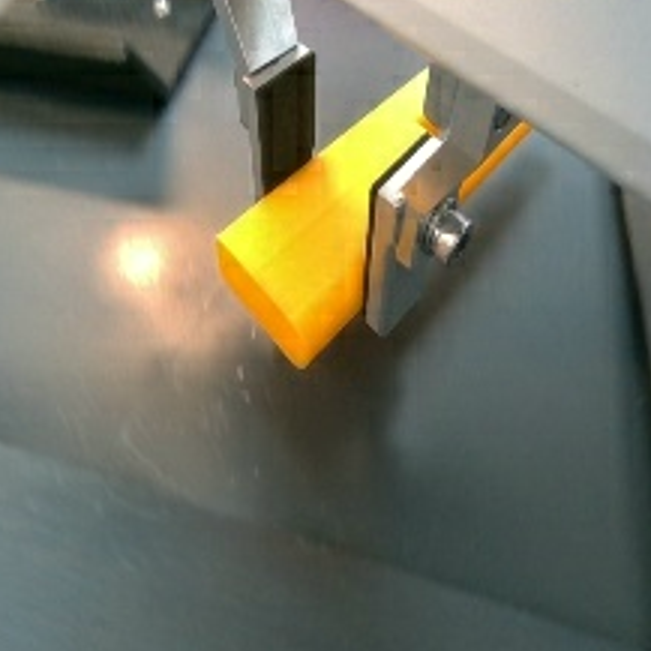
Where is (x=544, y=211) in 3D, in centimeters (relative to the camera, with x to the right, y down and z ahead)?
(9.1, -3.6, 19.7)

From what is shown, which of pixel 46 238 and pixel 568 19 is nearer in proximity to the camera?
pixel 568 19

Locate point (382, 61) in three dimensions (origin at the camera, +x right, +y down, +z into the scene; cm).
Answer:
(3.0, -10.4, 24.8)

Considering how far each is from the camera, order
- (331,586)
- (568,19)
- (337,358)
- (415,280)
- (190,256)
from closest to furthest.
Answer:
(568,19)
(331,586)
(415,280)
(337,358)
(190,256)

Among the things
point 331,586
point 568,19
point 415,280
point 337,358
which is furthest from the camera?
point 337,358

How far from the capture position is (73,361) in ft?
0.530

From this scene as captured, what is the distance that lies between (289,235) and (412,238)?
0.045 metres

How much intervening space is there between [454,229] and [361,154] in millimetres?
63

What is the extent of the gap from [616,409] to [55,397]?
18.7 centimetres

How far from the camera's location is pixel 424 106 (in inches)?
6.94

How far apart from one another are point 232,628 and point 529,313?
5.16 inches

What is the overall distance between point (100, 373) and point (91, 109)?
0.123 m

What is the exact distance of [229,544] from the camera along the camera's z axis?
0.382ft

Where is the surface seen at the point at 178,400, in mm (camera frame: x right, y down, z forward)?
(-49, 19, 155)

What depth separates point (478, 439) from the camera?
14.9cm

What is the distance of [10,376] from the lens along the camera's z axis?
15.9cm

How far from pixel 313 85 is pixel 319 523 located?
0.103 m

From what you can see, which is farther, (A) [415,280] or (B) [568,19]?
(A) [415,280]

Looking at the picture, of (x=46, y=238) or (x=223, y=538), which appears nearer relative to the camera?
(x=223, y=538)

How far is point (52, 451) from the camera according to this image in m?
0.146

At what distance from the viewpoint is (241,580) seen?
10.7 centimetres

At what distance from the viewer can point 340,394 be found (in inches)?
6.17

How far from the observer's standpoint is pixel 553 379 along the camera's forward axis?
16.0 centimetres
